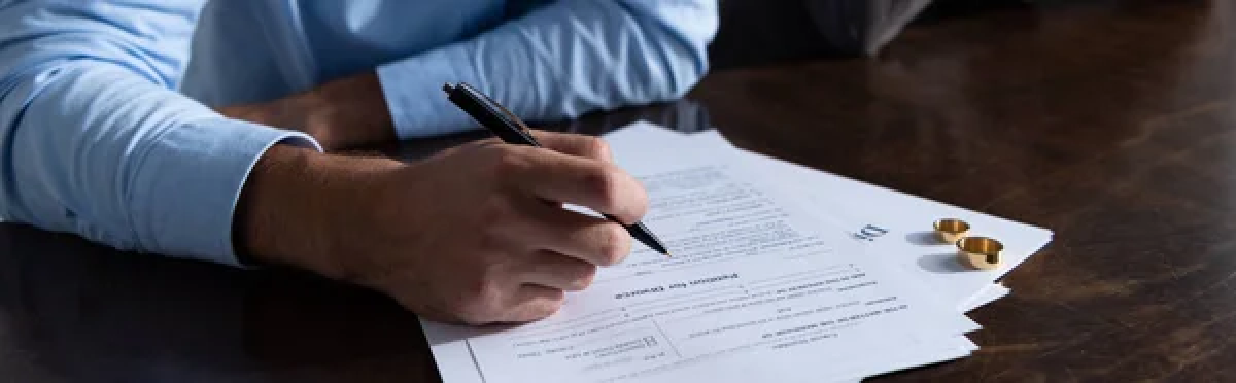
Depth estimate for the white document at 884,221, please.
97.3 cm
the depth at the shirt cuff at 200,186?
93.4 cm
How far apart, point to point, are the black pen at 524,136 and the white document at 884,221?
19.4 cm
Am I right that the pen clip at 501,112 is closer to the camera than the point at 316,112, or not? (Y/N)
Y
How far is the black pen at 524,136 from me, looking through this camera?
89.6 cm
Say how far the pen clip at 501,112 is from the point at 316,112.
25.9 cm
